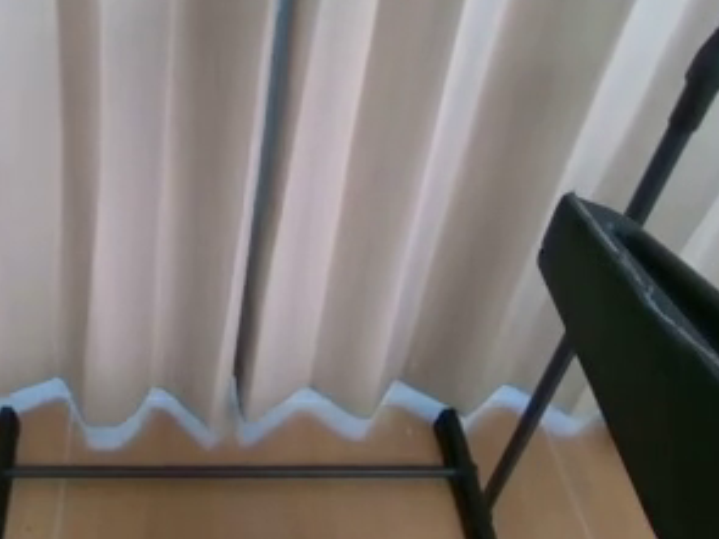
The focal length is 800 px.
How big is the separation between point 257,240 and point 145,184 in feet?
0.565

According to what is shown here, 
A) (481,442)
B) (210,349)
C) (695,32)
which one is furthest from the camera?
(481,442)

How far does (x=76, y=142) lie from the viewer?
0.961 m

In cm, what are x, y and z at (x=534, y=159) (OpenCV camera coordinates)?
(22.3, -14.6, 112.5)

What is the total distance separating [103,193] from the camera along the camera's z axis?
39.26 inches

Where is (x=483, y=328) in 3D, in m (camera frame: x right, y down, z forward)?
(0.187, 0.091, 1.336)

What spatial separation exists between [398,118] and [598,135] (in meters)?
0.254

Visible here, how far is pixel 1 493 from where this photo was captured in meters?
1.181

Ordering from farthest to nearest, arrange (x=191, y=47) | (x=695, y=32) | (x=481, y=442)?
(x=481, y=442) > (x=695, y=32) > (x=191, y=47)

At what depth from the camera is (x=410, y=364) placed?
57.65 inches

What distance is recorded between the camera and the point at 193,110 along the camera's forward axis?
993 mm

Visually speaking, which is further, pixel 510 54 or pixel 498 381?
pixel 498 381

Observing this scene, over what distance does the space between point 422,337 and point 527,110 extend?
466mm

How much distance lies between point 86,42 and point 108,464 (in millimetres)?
730

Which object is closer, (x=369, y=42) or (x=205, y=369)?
(x=369, y=42)

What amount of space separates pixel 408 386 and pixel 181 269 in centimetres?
51.9

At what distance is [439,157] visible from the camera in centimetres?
107.4

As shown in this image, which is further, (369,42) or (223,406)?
(223,406)

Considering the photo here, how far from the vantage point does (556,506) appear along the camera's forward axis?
4.657 ft

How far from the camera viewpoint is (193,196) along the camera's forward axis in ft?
3.541

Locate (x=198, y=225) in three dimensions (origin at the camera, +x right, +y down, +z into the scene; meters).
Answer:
(-0.227, -0.062, 1.108)

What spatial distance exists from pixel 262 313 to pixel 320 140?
296 millimetres

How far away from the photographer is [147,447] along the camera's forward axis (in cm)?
133.2
